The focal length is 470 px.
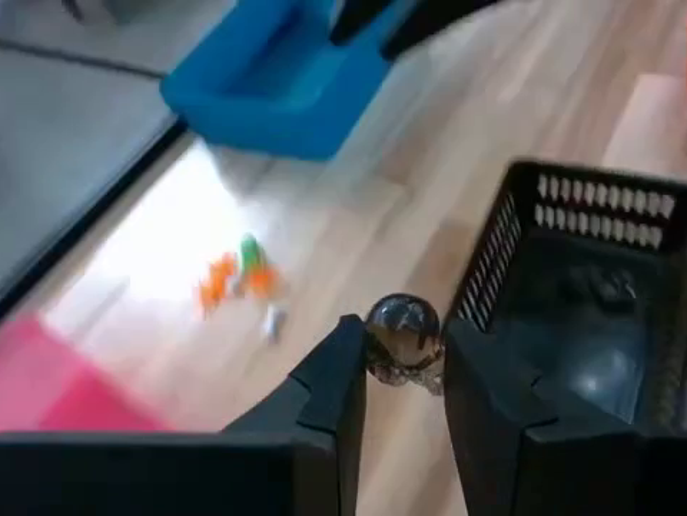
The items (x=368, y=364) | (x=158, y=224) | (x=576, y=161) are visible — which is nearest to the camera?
(x=368, y=364)

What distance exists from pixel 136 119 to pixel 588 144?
7.920 ft

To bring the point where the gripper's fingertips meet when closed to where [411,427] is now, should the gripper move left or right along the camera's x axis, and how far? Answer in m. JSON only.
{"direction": "right", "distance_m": 0.026}

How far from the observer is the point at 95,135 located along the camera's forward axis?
2.370 metres

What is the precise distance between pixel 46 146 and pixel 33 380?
2.564m

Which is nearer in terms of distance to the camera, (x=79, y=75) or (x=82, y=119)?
(x=82, y=119)

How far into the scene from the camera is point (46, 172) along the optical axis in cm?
228.5

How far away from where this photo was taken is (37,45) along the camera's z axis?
3.355m

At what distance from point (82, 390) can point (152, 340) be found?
5.8 centimetres

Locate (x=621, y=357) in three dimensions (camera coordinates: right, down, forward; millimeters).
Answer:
(160, 57, 258)

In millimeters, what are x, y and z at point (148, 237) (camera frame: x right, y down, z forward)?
(-183, -19, 442)

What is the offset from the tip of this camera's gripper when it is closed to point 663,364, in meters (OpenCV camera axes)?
(0.158, 0.038, 0.132)

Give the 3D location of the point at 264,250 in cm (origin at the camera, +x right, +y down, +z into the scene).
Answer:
(-6.6, -0.7, 39.0)

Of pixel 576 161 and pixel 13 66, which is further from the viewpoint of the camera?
pixel 13 66

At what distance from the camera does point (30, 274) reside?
1.437 feet

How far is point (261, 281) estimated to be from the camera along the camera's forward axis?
366mm

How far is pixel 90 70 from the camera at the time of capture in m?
2.853

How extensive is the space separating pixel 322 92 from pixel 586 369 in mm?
280

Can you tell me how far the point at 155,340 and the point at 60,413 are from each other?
0.259 feet

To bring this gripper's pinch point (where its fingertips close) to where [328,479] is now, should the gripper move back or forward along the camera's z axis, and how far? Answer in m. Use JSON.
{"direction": "back", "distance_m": 0.053}

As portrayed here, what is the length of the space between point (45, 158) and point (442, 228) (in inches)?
102.27

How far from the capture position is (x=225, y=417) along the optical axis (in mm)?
309

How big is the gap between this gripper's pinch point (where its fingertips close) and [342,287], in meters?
0.236

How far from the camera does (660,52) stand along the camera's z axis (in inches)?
15.67

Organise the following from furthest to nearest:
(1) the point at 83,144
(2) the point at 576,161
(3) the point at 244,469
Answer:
(1) the point at 83,144, (2) the point at 576,161, (3) the point at 244,469

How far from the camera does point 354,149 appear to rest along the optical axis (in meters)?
0.435

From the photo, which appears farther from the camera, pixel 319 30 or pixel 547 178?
pixel 319 30
